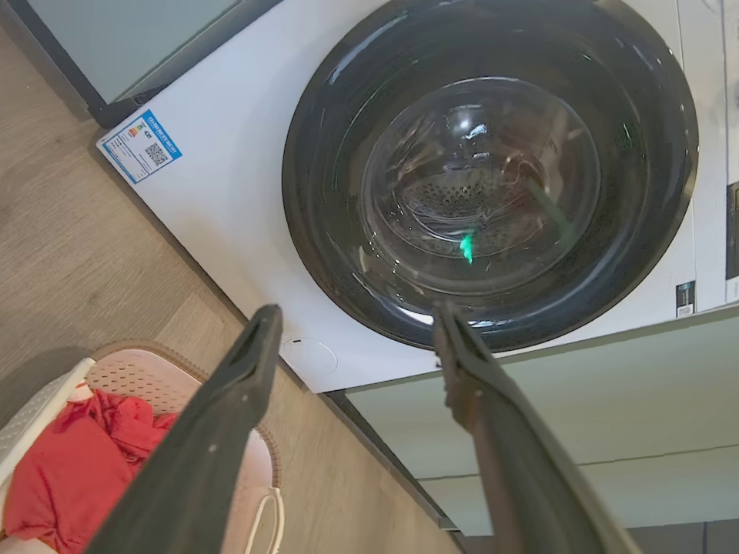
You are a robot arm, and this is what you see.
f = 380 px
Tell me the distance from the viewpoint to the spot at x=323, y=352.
About 72cm.
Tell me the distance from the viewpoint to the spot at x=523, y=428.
About 7cm.
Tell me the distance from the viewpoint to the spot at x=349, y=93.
About 40cm.
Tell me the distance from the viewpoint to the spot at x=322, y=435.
About 84cm.
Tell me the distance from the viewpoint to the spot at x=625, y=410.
About 72cm.
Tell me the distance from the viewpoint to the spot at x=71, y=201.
About 50cm.
